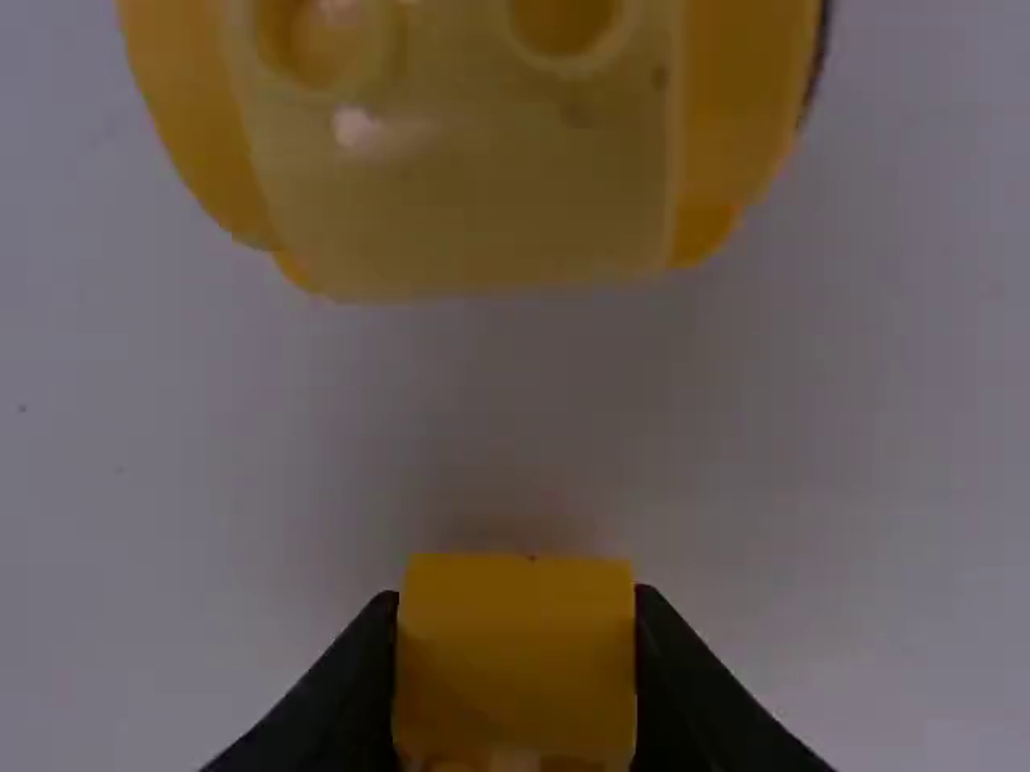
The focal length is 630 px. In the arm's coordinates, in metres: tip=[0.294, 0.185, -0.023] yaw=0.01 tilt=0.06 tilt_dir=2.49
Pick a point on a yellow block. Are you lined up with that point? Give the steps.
Yellow block: at (515, 666)
Spot straight below the gripper: (521, 624)
Error right in the picture ≈ 0.000 m
Error up in the picture ≈ 0.007 m, ignoring height (the point only appears below the landing spot because of the viewpoint)
Picture right, in the arm's axes = (cos(yaw), sin(yaw)) = (cos(0.01), sin(0.01)) = (1.000, 0.010)
Picture up, in the arm's axes = (-sin(yaw), cos(yaw)) = (-0.010, 1.000)
Move = error right * picture right + error up * picture up = 0.000 * (1.000, 0.010) + 0.007 * (-0.010, 1.000) = (0.000, 0.007) m
Target = tip + move = (0.294, 0.185) + (0.000, 0.007) = (0.294, 0.192) m
Length of the move = sqrt(0.000^2 + 0.007^2) = 0.007 m
Lined up (within 0.02 m)? 0.007 < 0.02, so yes
